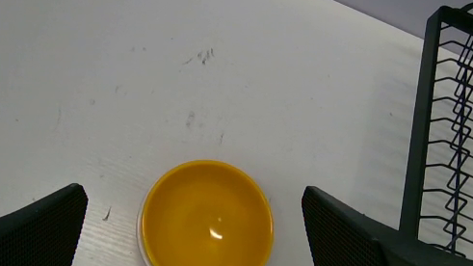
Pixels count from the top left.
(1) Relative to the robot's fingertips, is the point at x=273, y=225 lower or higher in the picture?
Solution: The point at x=273, y=225 is lower in the picture.
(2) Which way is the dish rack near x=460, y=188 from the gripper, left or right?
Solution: right
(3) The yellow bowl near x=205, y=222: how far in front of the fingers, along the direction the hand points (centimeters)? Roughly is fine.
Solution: 8 centimeters in the pointing direction.
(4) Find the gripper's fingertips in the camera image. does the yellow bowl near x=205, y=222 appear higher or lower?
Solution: The yellow bowl near x=205, y=222 is lower in the camera image.
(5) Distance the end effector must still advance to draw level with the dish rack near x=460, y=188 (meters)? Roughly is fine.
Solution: 0.17 meters ahead.
